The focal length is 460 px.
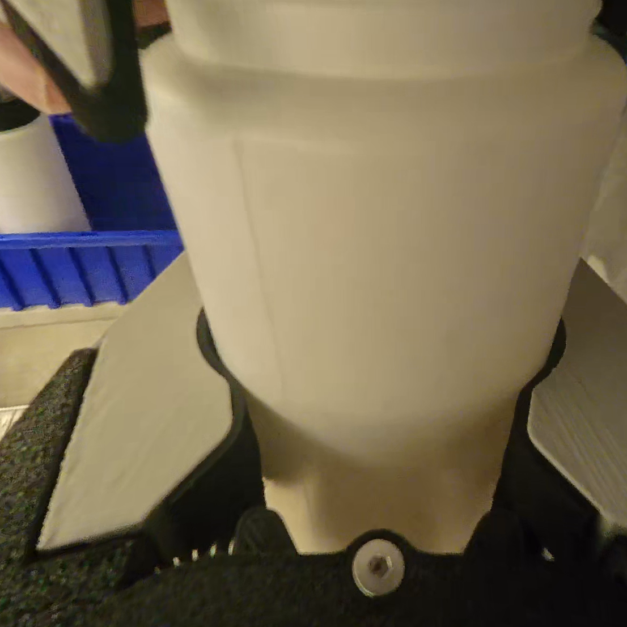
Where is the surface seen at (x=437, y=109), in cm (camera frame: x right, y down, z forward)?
(1.3, -2.0, 4.2)

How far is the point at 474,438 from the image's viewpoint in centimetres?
7.8

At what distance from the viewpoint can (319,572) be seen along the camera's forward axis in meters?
0.05

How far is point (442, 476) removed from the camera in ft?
0.27

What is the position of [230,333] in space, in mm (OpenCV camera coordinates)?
(-11, 3, 74)

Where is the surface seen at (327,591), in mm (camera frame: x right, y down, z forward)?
(2, 30, 53)

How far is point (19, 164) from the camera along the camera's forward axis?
423 millimetres

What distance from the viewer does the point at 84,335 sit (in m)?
0.57

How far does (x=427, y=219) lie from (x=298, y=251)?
0.051ft

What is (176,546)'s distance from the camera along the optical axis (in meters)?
0.07

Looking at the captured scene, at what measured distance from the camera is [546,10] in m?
0.04

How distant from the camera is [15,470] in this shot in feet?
0.25

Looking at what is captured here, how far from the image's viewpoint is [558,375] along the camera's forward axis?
0.08 m
